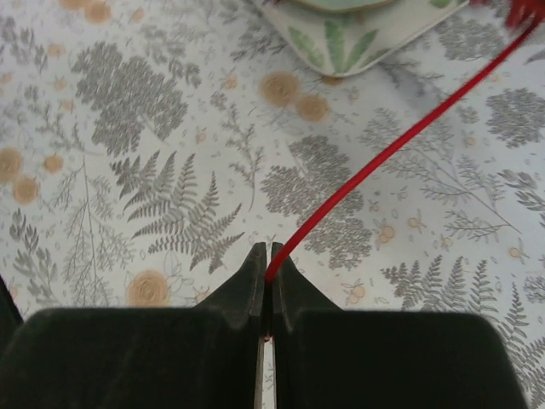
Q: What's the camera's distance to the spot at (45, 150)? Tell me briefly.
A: Looks like 13.9 inches.
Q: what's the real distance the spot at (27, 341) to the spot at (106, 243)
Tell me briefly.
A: About 12.8 inches.
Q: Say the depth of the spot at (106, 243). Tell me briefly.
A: Roughly 12.8 inches.
